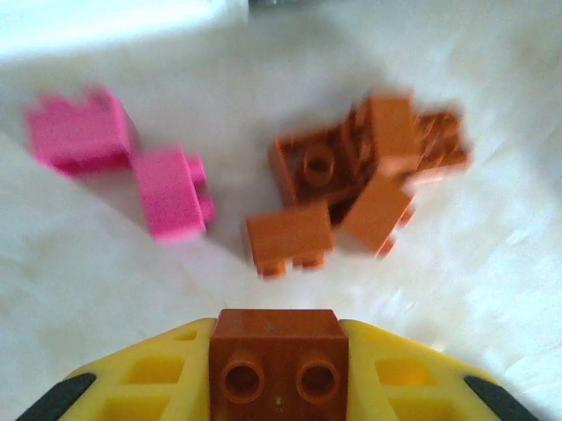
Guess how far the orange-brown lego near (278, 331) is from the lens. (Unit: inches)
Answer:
3
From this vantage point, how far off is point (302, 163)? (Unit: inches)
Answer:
6
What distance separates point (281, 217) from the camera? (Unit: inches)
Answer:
5
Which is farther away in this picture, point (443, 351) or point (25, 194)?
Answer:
point (443, 351)
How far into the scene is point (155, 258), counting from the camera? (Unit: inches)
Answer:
6
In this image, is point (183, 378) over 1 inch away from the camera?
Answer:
Yes
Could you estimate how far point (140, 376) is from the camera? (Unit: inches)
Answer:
3
